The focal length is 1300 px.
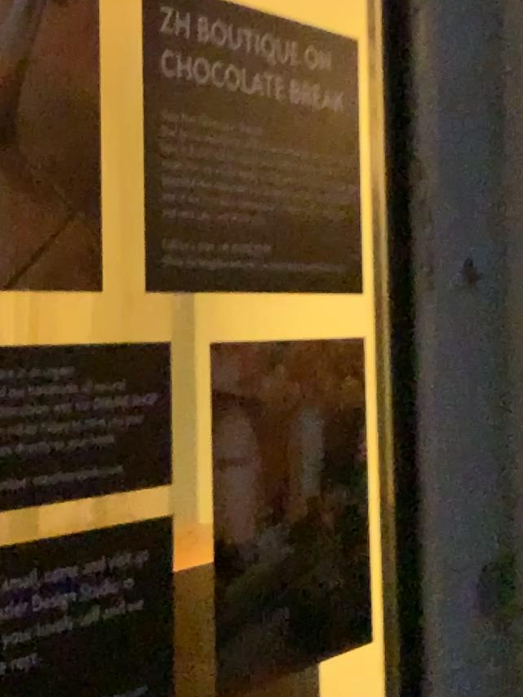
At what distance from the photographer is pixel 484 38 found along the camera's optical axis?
2858mm

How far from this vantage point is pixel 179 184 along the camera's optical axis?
2.16 meters

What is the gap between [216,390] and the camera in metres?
2.23

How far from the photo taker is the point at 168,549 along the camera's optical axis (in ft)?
6.98

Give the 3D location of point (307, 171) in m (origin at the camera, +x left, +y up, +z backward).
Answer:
(-0.09, 0.34, -2.46)

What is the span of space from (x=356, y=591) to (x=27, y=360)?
3.22 feet

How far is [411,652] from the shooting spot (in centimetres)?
271

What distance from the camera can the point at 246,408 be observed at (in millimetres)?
2295

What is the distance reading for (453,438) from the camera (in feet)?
9.10

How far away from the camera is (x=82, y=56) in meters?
1.97

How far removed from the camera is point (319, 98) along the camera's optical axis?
2484 mm

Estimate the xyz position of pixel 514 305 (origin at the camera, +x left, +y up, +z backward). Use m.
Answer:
(-0.57, 0.10, -2.92)

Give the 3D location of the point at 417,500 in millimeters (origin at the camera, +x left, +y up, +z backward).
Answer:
(-319, -308, -2708)
